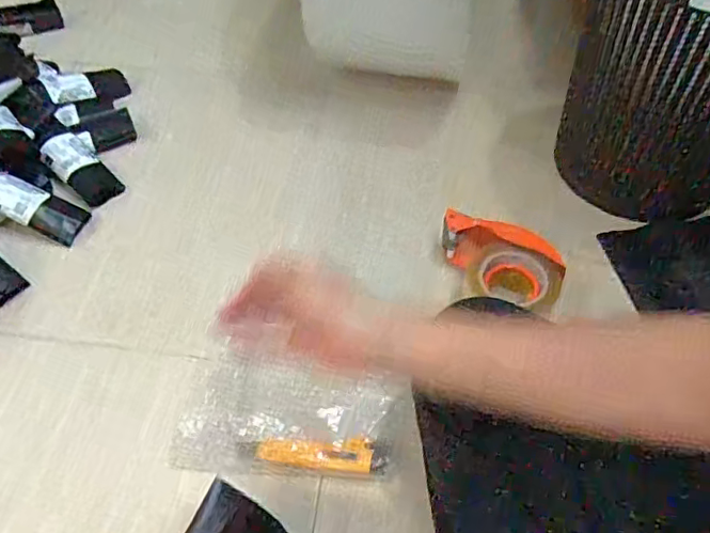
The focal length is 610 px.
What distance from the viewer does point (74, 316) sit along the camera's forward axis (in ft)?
2.695

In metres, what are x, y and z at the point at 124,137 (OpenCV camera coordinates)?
(-0.383, -0.214, 1.021)

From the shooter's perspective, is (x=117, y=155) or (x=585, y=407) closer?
(x=585, y=407)

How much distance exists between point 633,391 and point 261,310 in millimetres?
304

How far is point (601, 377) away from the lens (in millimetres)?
437

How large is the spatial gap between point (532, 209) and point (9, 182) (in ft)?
3.022

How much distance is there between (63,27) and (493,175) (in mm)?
937

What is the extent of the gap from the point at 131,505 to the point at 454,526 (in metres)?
0.340

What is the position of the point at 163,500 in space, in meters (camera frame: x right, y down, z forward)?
(-0.203, 0.248, 0.650)

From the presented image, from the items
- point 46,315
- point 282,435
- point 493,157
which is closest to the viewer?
point 282,435

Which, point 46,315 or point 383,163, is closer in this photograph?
point 46,315

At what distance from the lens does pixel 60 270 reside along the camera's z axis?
85.5 cm

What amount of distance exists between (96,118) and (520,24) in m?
0.735

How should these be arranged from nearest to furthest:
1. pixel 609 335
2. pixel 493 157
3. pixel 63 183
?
1. pixel 609 335
2. pixel 63 183
3. pixel 493 157

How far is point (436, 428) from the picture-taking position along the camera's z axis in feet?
1.846

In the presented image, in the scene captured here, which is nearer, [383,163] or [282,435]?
[282,435]

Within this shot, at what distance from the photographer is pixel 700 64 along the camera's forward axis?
720 millimetres

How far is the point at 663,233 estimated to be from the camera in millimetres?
908

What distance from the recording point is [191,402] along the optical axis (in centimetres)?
71.4

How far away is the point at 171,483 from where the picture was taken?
0.659 meters

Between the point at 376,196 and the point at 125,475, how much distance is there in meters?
0.725

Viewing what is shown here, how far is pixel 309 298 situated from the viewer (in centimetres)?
50.3

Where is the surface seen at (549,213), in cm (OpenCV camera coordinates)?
(38.9, -10.7, 123.3)
